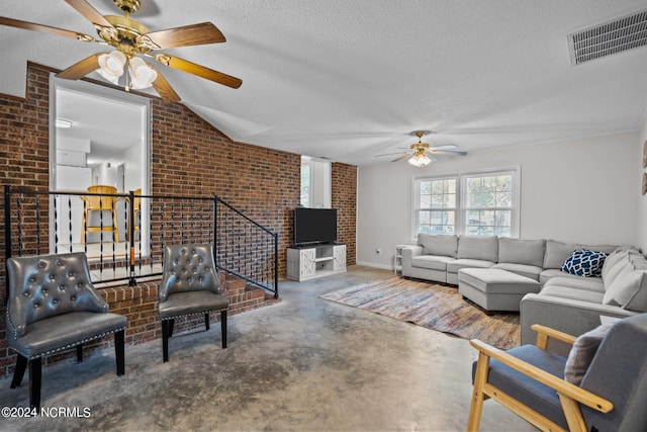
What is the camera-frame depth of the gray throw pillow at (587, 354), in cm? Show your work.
Opposite edges: (606, 317), (567, 382)
Real size parallel to the image plane ~ 34.8 cm
Size in pixels = sqrt((606 - 567)**2 + (382 - 317)**2) = 76 px
Focal length ~ 300 px
Distance from the camera = focal length * real size / size in pixels = 300 * 34.8 / 76 = 137.4 cm
